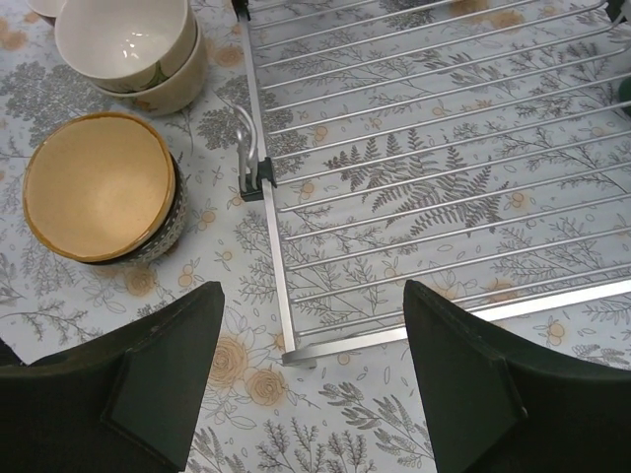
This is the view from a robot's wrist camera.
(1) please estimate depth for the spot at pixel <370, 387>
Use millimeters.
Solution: approximately 290 mm
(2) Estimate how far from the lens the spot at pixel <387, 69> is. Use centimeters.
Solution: approximately 38 cm
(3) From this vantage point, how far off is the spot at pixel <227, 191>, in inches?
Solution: approximately 14 in
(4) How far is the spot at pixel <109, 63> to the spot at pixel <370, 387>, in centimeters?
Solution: approximately 37 cm
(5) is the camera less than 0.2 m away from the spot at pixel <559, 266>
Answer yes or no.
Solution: no
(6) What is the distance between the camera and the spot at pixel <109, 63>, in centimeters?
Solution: approximately 36 cm
